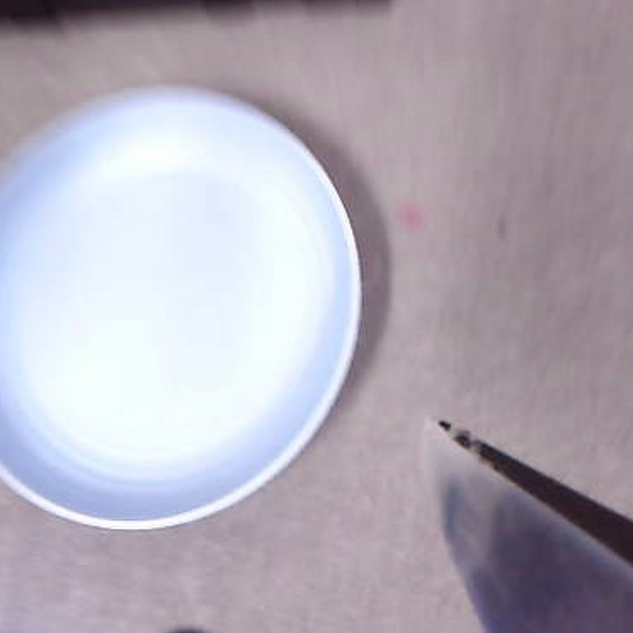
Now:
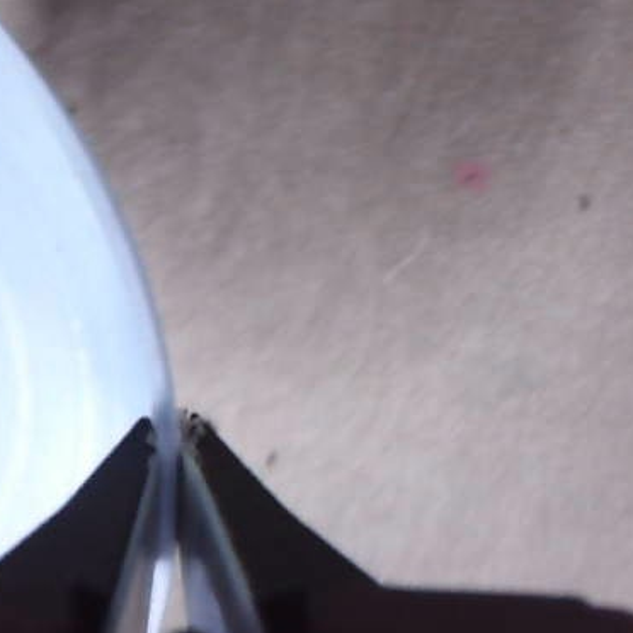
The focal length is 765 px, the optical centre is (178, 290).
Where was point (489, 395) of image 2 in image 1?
[449, 396]
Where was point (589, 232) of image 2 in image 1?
[510, 247]
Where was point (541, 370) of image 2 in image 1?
[491, 367]
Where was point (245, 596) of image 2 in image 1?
on the gripper
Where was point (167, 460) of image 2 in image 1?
on the gripper
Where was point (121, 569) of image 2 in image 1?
on the gripper
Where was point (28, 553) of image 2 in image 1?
on the gripper
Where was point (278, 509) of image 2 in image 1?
on the gripper
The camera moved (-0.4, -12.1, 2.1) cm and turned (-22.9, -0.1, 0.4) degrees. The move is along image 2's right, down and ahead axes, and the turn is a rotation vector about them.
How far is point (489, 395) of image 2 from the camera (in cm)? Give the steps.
In image 1: (449, 396)
Lens distortion: small
With the camera's turn undone = (449, 396) rotated by (22.9, 0.1, -0.4) degrees = (457, 83)
Parallax in y = 83 − 395 = -312 px
Pixels from centre = 83 − 290 = -207 px
Depth = (focal length × move down − pixels from centre × move ahead) / parallax = (765 × (-12.1) − (-207) × 2.1) / (-312) = (-9256.5 − (-434.7)) / (-312) = -8821.8 / (-312) = 28.3 cm
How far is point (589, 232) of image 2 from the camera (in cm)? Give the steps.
In image 1: (510, 247)
Lens distortion: small
With the camera's turn undone = (510, 247) rotated by (22.9, 0.1, -0.4) degrees = (548, -88)
Parallax in y = -88 − 232 = -320 px
Pixels from centre = -88 − 290 = -378 px
Depth = (focal length × move down − pixels from centre × move ahead) / parallax = (765 × (-12.1) − (-378) × 2.1) / (-320) = (-9256.5 − (-793.8)) / (-320) = -8462.7 / (-320) = 26.4 cm
